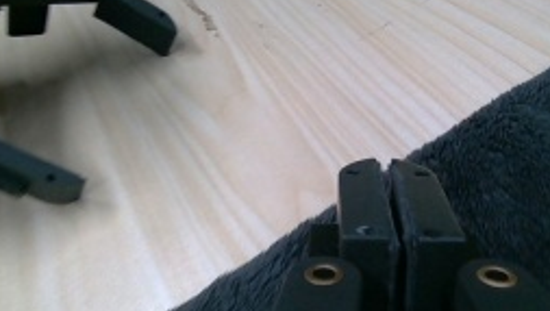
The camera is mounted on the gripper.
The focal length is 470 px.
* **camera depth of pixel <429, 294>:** 7.4 cm
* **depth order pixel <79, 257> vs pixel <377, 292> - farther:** pixel <79, 257>
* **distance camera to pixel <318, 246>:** 8.6 cm
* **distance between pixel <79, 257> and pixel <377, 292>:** 15.5 cm
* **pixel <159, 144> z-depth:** 22.5 cm
